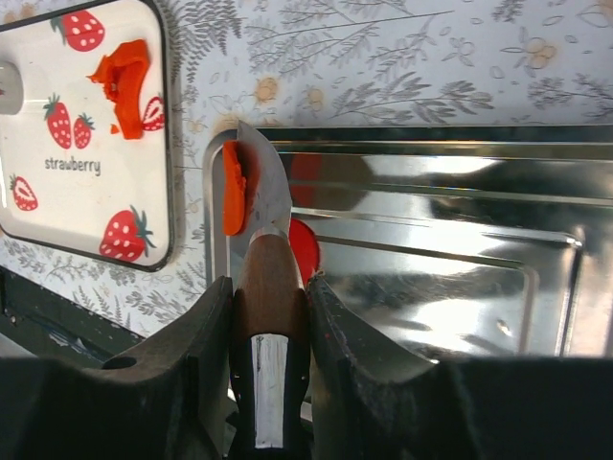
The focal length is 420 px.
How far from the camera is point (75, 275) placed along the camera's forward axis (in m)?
0.51

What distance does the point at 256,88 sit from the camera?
33.9 cm

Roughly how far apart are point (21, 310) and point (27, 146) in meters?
0.26

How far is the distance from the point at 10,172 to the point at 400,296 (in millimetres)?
540

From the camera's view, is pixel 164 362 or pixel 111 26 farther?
pixel 111 26

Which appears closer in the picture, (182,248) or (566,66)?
(566,66)

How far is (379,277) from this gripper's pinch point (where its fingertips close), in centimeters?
18.5

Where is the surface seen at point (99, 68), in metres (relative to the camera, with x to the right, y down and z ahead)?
(-0.215, -0.167, 0.411)

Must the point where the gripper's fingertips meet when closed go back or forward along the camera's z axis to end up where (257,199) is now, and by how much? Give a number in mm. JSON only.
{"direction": "forward", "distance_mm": 98}

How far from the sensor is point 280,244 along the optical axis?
0.15m

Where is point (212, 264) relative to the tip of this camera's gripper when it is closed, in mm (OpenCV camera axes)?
(-76, 12, 235)

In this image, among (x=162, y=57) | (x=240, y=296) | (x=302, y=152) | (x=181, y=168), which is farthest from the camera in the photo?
(x=181, y=168)

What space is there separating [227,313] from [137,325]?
1.331ft

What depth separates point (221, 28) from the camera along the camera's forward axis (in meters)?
0.34

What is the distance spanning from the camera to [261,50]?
0.33 meters

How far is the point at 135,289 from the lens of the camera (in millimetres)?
458

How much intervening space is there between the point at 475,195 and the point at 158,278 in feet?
1.05

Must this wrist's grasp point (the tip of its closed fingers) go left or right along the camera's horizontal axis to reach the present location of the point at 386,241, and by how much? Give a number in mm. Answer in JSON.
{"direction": "right", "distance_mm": 71}

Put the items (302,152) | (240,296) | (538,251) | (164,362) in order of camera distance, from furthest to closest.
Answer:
(302,152) > (538,251) > (240,296) > (164,362)

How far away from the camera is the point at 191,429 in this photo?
0.205ft

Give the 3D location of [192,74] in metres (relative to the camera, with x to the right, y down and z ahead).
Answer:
(-0.103, -0.140, 0.366)

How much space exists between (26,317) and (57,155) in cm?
27.6

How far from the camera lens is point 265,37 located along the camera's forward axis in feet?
1.07

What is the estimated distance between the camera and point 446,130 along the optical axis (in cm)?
27.7

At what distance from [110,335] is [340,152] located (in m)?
0.38

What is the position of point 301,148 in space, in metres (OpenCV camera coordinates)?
(-0.005, -0.064, 0.327)

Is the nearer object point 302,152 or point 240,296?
point 240,296
